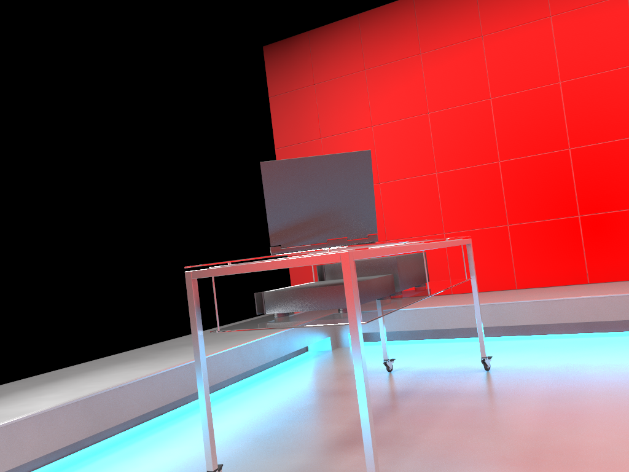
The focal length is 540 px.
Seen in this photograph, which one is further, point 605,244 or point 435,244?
point 605,244

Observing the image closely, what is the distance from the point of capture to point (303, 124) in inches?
198

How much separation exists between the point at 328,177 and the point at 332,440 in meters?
0.98

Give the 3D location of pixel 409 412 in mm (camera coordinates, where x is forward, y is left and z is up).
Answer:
(2219, -387, -720)

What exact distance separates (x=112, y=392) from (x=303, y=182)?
4.04 feet

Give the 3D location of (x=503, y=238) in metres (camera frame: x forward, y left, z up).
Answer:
(4.23, -1.47, -0.02)

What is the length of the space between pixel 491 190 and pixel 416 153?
68 cm

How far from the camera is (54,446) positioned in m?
1.94

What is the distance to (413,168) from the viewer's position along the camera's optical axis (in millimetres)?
4559

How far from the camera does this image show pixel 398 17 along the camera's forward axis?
4594 millimetres

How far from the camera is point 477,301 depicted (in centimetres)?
275

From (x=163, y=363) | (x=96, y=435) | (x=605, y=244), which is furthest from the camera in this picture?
(x=605, y=244)

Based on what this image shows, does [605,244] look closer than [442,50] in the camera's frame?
Yes

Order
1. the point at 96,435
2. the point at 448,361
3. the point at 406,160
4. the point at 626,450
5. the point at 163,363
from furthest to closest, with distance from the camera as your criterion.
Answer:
the point at 406,160
the point at 448,361
the point at 163,363
the point at 96,435
the point at 626,450

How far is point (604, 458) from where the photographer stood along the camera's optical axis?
1.56 metres

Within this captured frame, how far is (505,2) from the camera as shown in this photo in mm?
4197

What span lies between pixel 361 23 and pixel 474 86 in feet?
3.84

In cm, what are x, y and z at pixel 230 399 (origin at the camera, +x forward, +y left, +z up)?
(281, 44, -84)

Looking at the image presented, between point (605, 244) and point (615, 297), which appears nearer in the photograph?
point (615, 297)

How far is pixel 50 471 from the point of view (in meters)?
2.02

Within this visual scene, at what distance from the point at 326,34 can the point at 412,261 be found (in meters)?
3.20

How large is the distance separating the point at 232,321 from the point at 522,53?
3.03m

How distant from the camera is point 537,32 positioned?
13.4ft
